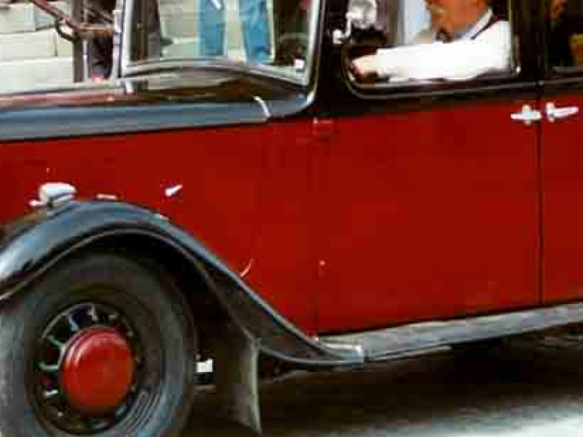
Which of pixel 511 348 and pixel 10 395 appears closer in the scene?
pixel 10 395

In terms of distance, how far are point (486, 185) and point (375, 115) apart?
48cm

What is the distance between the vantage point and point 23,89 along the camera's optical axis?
713 cm

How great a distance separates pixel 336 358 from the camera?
696 centimetres

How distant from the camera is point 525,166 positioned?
24.4ft

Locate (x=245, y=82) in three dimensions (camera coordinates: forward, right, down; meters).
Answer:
(7.25, -0.15, -0.44)

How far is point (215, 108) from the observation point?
6.97 m

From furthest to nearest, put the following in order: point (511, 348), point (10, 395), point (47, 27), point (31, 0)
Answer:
point (47, 27) > point (31, 0) > point (511, 348) > point (10, 395)

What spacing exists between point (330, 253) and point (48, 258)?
1063 mm

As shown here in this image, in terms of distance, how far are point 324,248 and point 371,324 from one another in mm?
308

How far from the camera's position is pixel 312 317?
7079 mm

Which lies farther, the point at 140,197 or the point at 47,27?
the point at 47,27

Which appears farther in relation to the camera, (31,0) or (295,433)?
(31,0)

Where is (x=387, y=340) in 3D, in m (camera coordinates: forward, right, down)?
(7.12, 0.30, 0.39)

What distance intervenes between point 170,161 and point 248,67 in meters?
0.63

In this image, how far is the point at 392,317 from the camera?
7.23 m

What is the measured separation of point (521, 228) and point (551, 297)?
278 millimetres

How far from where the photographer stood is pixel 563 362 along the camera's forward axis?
8538 millimetres

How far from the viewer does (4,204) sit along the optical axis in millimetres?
6666

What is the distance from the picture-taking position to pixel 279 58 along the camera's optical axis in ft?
23.8

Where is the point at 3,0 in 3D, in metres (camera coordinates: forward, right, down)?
(14.88, -1.91, -1.44)

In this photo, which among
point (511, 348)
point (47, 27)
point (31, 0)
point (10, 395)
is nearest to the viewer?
point (10, 395)

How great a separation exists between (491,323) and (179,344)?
3.87 ft
